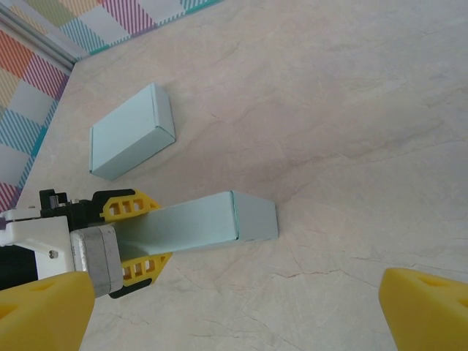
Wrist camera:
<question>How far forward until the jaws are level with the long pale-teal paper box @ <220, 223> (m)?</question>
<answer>0.122m.</answer>
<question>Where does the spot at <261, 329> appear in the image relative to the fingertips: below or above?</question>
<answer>Below.</answer>
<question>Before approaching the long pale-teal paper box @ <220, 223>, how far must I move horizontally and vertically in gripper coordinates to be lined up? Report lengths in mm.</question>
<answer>10mm to the left, 63mm down.</answer>
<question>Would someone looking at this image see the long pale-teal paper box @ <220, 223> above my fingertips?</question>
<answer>Yes.</answer>
